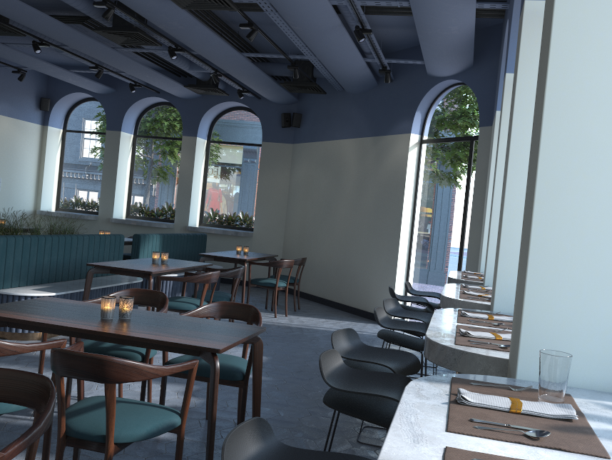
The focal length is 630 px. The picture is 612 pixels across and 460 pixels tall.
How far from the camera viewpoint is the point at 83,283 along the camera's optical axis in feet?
22.7

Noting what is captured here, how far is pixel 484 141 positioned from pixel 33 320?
571cm

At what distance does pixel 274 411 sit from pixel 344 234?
555 centimetres

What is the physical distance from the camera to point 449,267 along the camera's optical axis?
816cm

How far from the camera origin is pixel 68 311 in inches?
141

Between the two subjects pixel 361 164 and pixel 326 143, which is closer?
pixel 361 164

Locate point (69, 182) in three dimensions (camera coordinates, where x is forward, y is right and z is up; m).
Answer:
(13.23, -4.88, 0.98)

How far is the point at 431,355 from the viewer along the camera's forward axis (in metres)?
2.35

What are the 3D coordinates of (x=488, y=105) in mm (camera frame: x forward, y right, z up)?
(7486, 2179, 1488)

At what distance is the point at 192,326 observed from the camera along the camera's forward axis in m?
3.47

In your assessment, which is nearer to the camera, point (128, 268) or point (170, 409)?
point (170, 409)

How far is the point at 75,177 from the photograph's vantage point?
13.2m

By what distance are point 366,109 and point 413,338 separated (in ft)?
19.7

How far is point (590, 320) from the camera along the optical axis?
5.91 ft

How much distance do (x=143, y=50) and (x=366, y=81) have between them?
3.16 meters

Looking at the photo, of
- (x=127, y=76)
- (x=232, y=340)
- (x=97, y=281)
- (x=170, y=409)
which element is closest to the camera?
(x=170, y=409)

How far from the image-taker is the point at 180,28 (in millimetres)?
7208

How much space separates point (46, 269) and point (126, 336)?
393 cm

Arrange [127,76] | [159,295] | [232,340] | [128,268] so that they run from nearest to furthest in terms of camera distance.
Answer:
1. [232,340]
2. [159,295]
3. [128,268]
4. [127,76]

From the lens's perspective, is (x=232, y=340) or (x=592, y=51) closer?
(x=592, y=51)

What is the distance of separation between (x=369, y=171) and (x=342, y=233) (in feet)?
3.67

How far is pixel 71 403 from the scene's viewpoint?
4.34 meters

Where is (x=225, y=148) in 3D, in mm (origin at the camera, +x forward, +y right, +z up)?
(12394, -1578, 1582)
